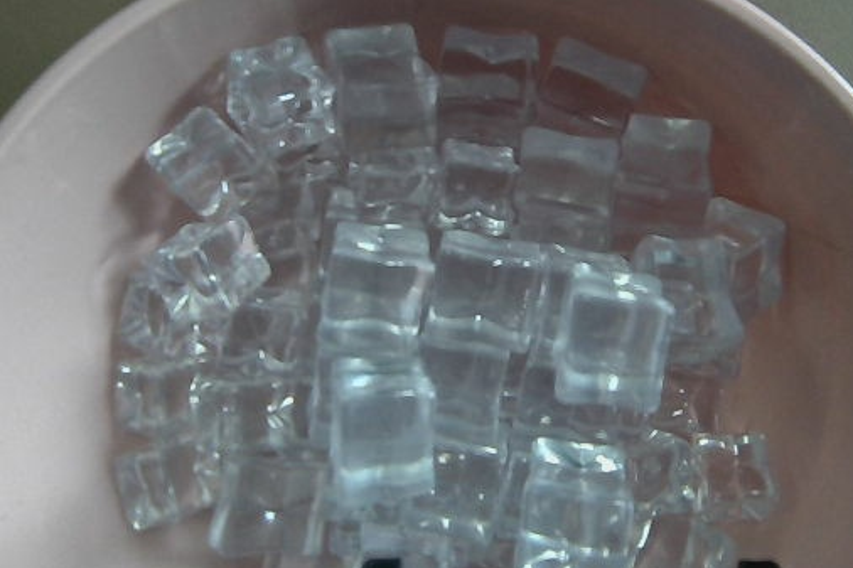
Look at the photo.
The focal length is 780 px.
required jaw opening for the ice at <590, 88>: 22 millimetres
